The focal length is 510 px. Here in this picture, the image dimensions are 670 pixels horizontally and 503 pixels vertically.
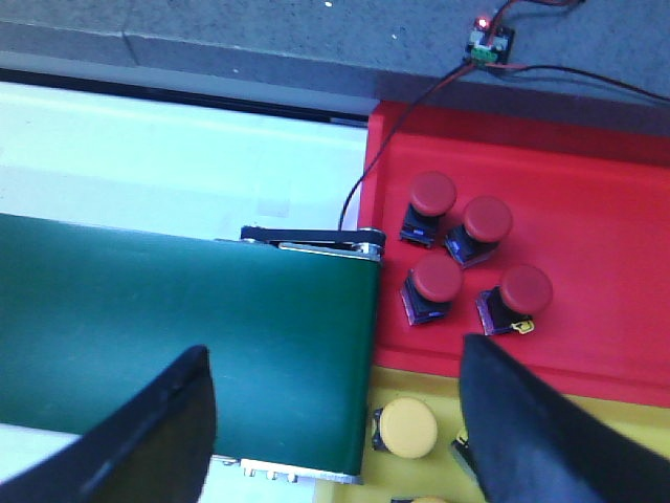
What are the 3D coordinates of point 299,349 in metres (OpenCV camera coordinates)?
(-0.022, 0.077, 0.361)

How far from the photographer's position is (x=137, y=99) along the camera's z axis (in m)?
0.52

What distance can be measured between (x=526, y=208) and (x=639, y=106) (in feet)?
0.39

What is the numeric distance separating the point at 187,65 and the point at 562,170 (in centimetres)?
36.0

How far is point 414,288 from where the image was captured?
15.97 inches

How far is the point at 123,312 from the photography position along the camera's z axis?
0.37 m

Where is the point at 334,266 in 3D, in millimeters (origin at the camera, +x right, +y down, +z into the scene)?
(2, 20, 385)

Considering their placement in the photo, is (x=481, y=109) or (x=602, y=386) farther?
(x=481, y=109)

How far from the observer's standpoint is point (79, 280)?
0.38 metres

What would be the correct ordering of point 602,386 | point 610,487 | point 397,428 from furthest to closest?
point 602,386
point 397,428
point 610,487

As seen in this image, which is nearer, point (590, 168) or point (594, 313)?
point (594, 313)

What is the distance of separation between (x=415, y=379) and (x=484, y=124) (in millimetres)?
242

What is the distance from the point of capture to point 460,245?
1.400 ft

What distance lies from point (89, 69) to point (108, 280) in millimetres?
241

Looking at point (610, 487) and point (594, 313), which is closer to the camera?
point (610, 487)

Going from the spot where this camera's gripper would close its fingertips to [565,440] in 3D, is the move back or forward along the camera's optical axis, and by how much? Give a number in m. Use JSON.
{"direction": "back", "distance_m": 0.044}

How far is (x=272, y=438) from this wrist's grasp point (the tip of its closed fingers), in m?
0.25

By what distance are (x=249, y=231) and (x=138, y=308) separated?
10.2 cm

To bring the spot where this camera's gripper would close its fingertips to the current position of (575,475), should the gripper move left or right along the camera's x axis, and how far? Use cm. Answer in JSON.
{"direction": "right", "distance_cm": 2.8}

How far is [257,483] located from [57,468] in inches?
14.09

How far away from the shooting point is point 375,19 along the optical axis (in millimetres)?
445

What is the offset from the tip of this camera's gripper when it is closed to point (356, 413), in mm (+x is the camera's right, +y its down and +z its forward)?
(14, 84, 229)

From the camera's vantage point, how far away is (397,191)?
1.594ft

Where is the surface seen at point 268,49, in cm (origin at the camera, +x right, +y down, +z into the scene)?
(-5.2, -15.7, 42.8)

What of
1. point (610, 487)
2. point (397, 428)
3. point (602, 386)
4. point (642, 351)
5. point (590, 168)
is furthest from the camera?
point (590, 168)

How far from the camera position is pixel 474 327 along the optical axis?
437mm

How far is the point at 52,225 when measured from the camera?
15.39 inches
